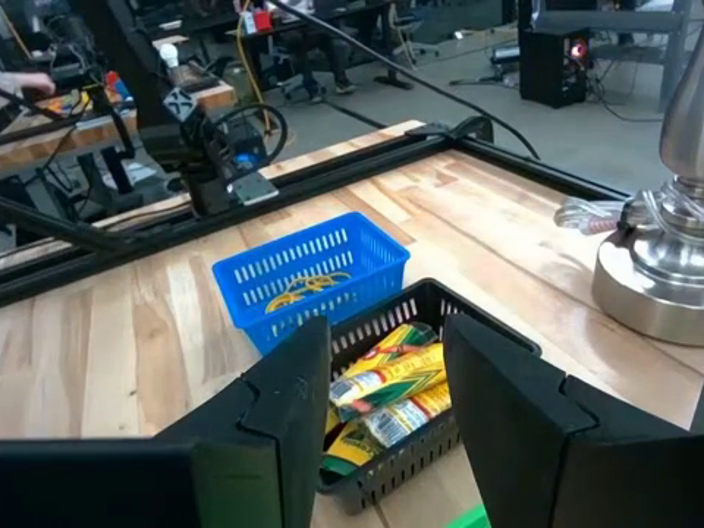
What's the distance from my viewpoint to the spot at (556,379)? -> 2.8 inches
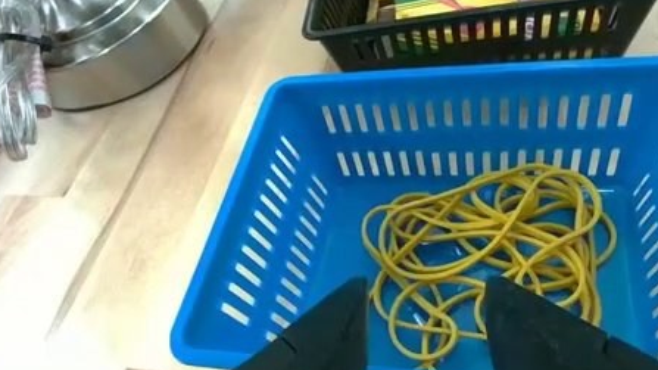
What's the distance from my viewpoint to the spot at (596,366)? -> 2.4 inches
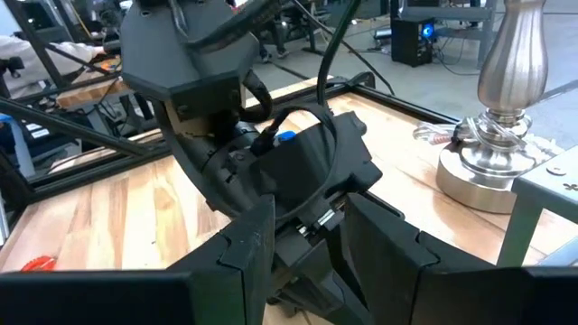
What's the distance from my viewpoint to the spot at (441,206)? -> 14.2 inches
